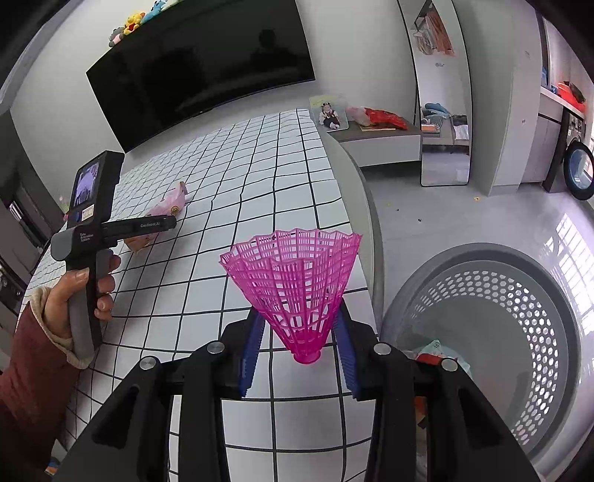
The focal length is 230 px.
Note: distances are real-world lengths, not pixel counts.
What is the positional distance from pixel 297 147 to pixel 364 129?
3.471 feet

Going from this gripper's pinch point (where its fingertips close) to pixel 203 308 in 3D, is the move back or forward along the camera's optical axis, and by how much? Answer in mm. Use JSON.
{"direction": "forward", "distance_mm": 67}

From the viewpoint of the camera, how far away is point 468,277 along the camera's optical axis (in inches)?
8.82

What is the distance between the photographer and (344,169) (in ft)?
0.968

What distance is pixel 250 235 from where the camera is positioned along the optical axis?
24.6 centimetres

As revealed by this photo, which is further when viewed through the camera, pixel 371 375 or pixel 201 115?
pixel 201 115

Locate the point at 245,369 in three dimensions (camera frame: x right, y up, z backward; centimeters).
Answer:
(-1.9, -4.1, -7.1)

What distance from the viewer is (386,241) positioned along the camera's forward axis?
1.113 m

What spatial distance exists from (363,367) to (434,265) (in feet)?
0.577

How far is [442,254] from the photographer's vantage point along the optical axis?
0.205 meters

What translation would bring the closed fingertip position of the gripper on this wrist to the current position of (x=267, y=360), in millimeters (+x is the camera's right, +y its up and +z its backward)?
(-24, -43, -25)

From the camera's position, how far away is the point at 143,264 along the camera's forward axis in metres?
0.263

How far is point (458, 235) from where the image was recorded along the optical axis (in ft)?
3.373

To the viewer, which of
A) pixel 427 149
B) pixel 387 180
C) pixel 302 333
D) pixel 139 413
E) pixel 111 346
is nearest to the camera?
pixel 139 413

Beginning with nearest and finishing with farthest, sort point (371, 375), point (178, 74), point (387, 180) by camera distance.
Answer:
point (371, 375), point (178, 74), point (387, 180)

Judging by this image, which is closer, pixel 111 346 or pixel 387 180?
pixel 111 346

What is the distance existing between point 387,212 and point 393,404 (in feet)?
4.336

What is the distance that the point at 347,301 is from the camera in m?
0.169

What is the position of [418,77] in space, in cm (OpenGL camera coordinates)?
(68.5, 100.2, -87.6)

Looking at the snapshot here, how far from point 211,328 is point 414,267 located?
1016 millimetres

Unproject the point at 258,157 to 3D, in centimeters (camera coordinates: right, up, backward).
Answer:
(-7.1, 17.0, -37.6)

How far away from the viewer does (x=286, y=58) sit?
3.004ft

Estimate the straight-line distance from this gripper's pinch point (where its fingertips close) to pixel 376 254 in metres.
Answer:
0.108

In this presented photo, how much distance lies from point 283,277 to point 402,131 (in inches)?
54.75

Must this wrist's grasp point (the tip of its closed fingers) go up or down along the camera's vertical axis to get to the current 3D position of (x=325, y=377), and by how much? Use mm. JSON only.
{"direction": "down", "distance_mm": 48}

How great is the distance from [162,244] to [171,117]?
4.400ft

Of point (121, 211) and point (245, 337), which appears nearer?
point (245, 337)
